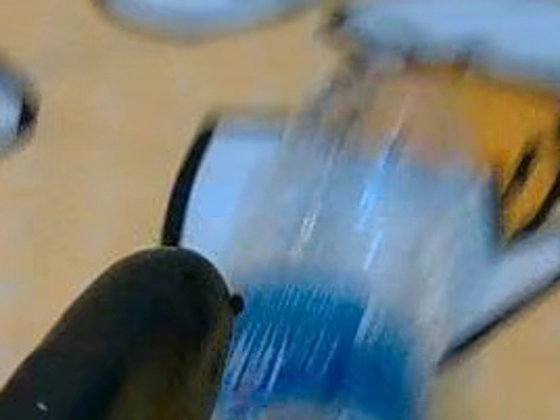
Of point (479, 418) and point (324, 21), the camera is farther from point (324, 21).
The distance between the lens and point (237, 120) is 309mm.
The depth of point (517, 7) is 367mm.
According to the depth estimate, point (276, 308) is 192mm from the camera.
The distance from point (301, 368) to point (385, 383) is 18mm.
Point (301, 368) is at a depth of 181mm.
